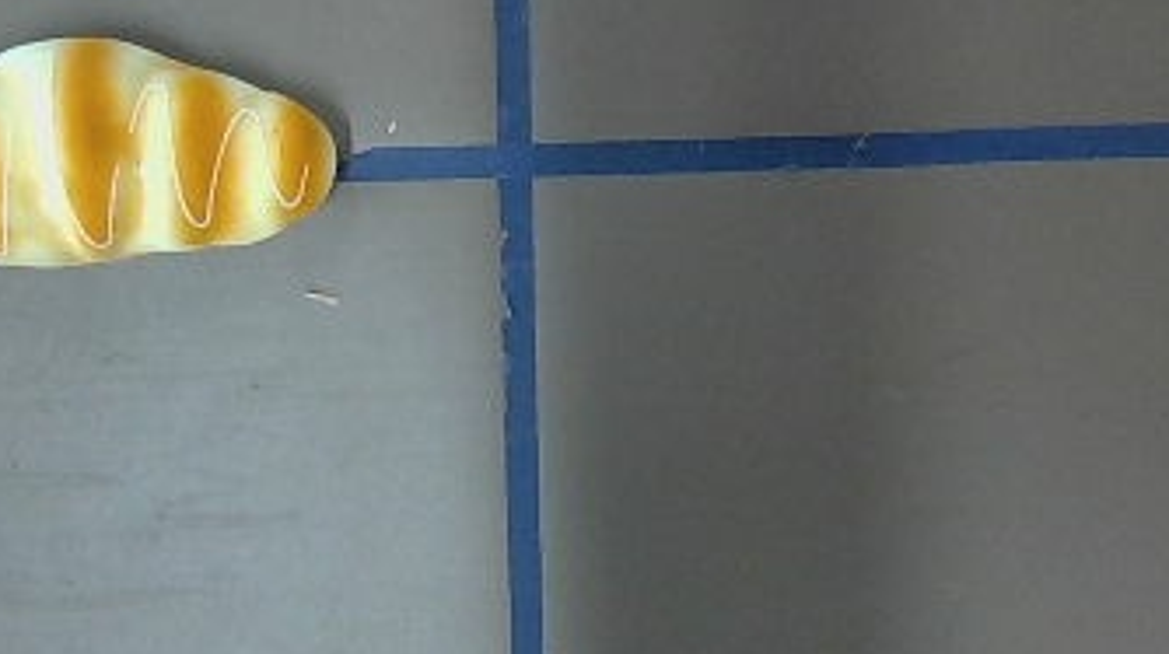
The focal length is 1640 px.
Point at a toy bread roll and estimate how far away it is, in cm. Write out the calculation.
Position in the image: (82, 159)
Edges: (70, 40), (96, 259)
Span in the image = √((96 − 70)² + (259 − 40)²) = 221 px
Real span ≈ 6.0 cm
Distance = focal length × real span ÷ span in the image = 1640 × 6.0 ÷ 221 = 44.5 cm
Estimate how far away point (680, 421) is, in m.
0.48
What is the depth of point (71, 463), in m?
0.48
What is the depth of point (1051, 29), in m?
0.46
